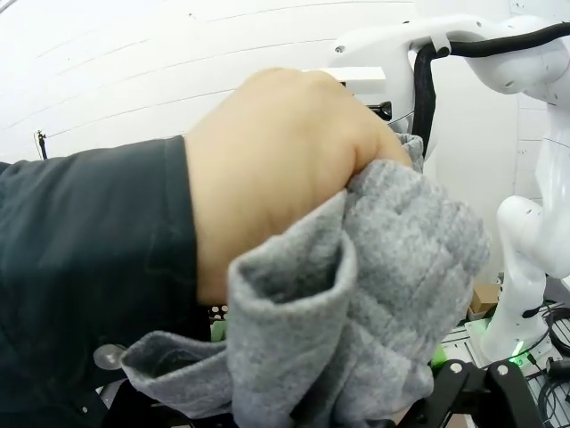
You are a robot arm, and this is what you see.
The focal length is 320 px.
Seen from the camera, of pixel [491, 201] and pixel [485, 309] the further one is pixel [491, 201].
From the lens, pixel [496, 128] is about 1.4 m away.
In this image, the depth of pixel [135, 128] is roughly 1.6 m.
